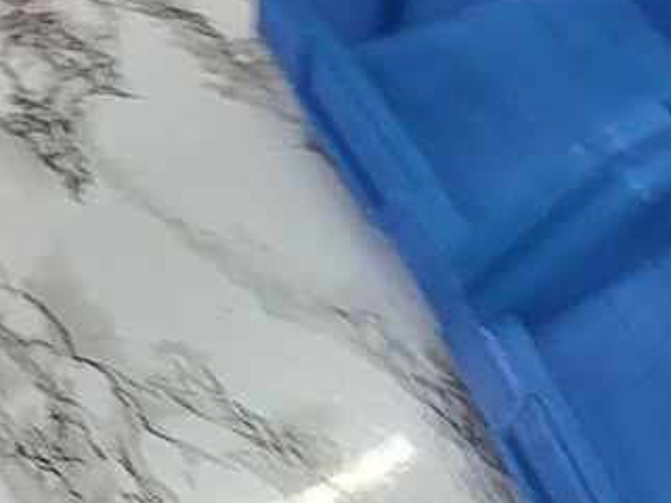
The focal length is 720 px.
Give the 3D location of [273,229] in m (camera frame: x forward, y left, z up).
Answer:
(0.292, 0.025, 0.009)

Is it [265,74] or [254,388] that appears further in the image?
[265,74]

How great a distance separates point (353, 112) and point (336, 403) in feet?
0.347

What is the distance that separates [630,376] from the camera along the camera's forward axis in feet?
0.923

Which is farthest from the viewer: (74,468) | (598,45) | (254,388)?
(598,45)

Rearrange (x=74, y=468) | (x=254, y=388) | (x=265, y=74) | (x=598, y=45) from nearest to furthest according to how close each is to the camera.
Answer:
(x=74, y=468)
(x=254, y=388)
(x=265, y=74)
(x=598, y=45)

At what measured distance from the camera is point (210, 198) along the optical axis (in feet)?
0.968

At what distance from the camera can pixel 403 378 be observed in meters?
0.272

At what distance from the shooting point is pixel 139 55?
0.324m

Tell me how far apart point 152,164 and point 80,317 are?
74mm

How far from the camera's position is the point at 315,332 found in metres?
0.275

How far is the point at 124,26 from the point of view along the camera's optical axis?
1.086ft

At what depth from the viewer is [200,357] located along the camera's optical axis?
10.42 inches

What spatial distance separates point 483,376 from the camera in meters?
0.235

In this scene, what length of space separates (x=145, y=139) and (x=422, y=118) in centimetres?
12.3

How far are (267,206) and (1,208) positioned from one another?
0.369ft

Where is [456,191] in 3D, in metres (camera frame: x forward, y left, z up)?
(0.305, -0.051, 0.025)

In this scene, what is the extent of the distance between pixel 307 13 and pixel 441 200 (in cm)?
9.2

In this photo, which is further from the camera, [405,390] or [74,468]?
[405,390]

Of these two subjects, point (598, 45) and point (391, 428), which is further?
point (598, 45)

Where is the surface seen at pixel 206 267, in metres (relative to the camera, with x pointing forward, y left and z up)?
(0.281, 0.050, -0.006)

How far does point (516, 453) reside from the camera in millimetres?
234

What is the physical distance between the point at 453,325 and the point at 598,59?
0.193 meters
